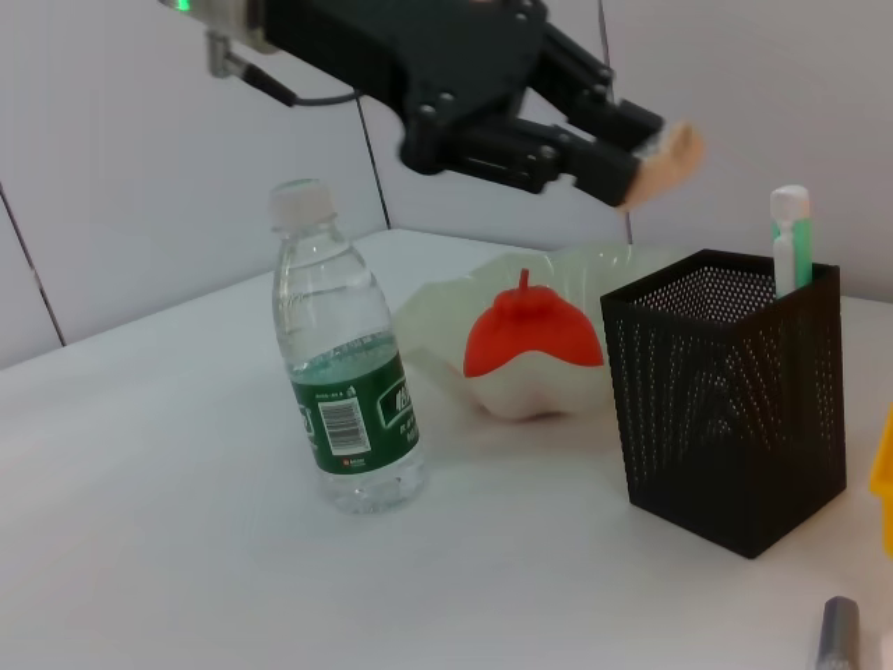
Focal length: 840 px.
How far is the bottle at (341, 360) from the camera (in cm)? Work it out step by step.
Real size: about 17.8 cm
Edges: (298, 182), (379, 511)
Apparent size = sqrt((379 - 298)^2 + (511 - 182)^2) = 339 px
Distance = focal length * real size / apparent size = 840 * 17.8 / 339 = 44.1 cm
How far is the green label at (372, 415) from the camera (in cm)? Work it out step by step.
Real size: about 5.5 cm
Edges: (309, 433), (410, 405)
Apparent size = sqrt((410 - 309)^2 + (433 - 405)^2) = 105 px
Distance = focal length * real size / apparent size = 840 * 5.5 / 105 = 44.0 cm
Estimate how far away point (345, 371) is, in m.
0.43
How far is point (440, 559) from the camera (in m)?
0.41
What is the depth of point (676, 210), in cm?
71.3
